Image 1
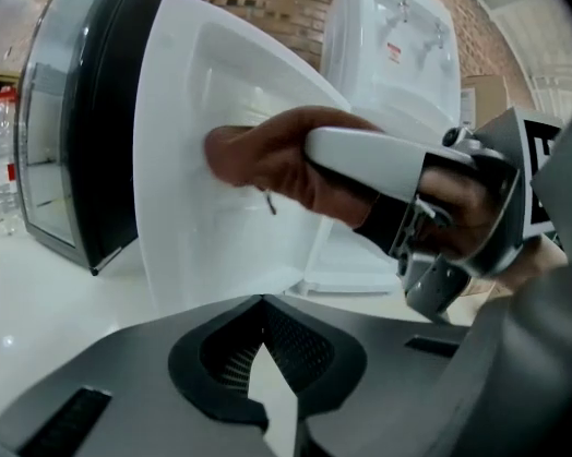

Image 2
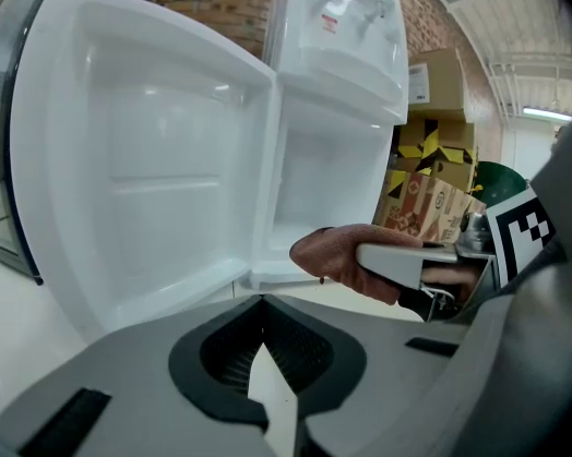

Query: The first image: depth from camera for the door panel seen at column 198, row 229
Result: 6.3 in
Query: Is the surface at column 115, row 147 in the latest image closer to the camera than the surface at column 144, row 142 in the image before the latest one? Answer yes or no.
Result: No
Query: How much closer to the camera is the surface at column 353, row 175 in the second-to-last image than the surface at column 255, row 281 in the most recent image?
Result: 8.8 in
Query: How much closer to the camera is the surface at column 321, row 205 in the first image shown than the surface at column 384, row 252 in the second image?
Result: 1.2 in
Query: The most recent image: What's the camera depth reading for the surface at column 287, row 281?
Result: 13.4 in
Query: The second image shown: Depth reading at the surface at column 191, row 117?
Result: 5.8 in
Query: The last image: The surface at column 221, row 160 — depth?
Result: 8.3 in
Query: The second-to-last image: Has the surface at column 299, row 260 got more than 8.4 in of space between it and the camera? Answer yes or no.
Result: Yes
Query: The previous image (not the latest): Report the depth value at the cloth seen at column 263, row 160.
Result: 4.4 in
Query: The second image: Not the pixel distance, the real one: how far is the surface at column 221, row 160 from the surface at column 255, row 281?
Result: 9.1 in
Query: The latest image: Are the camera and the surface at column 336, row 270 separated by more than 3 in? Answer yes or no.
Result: Yes
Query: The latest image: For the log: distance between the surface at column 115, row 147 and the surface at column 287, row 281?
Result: 13.7 in
